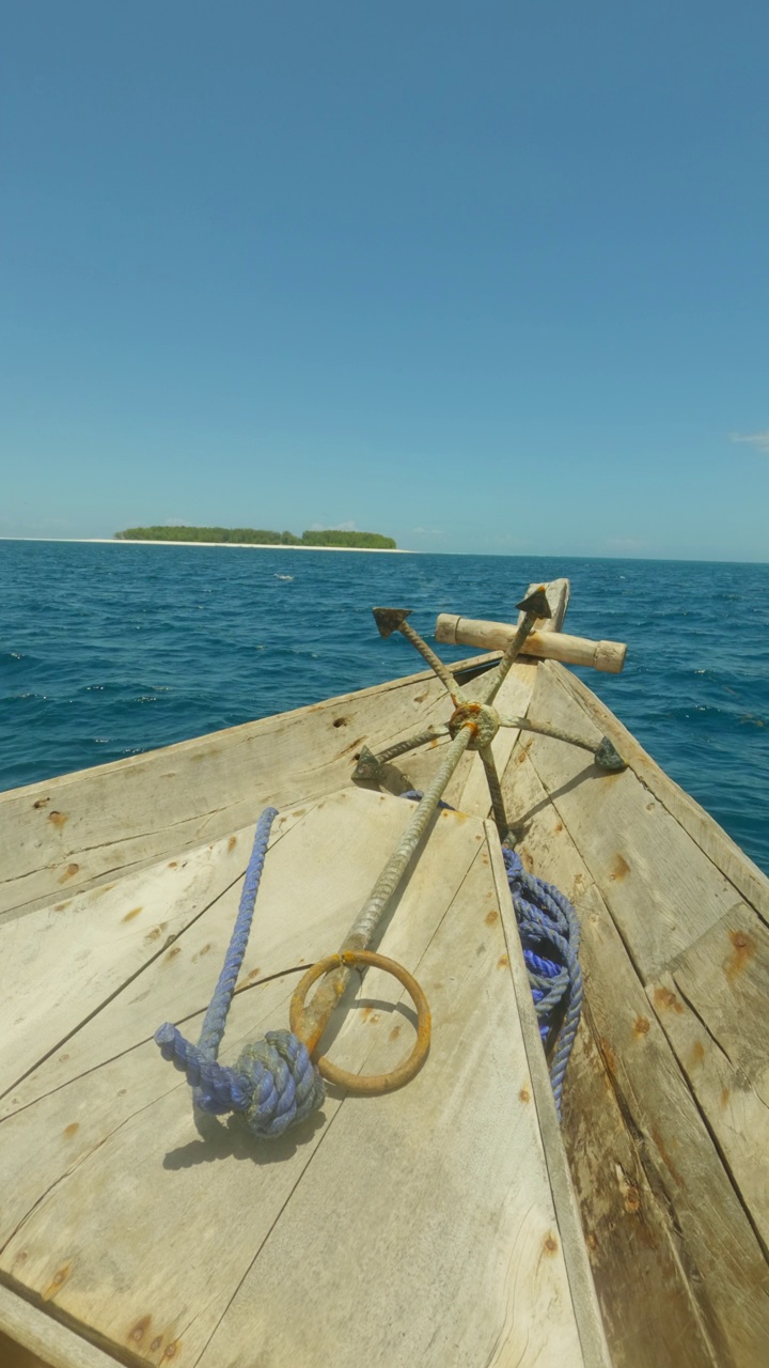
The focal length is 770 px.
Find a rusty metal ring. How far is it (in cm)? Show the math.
Position in the image: (420, 1022)
Endpoints: (332, 955), (399, 1086)
Size in pixels = √((399 - 332)² + (1086 - 955)²) = 147 px
Real size ≈ 12.2 cm
Depth = focal length × real size / size in pixels = 770 × 12.2 / 147 = 63.9 cm
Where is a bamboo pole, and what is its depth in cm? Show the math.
Position in the image: (534, 643)
Endpoints: (436, 625), (624, 658)
Size in pixels = √((624 - 436)² + (658 - 625)²) = 191 px
Real size ≈ 36.6 cm
Depth = focal length × real size / size in pixels = 770 × 36.6 / 191 = 147.5 cm
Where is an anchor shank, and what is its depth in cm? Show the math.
Position in the image: (382, 895)
Endpoints: (305, 1043), (470, 726)
Size in pixels = √((470 - 305)² + (1043 - 726)²) = 357 px
Real size ≈ 35.8 cm
Depth = focal length × real size / size in pixels = 770 × 35.8 / 357 = 77.2 cm
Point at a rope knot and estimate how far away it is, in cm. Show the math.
Position in the image: (262, 1061)
Endpoints: (256, 1136), (264, 810)
Size in pixels = √((264 - 256)² + (1136 - 810)²) = 326 px
Real size ≈ 24.5 cm
Depth = focal length × real size / size in pixels = 770 × 24.5 / 326 = 57.9 cm
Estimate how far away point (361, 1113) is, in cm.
62.3
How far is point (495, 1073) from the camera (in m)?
0.650
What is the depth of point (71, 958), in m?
0.787
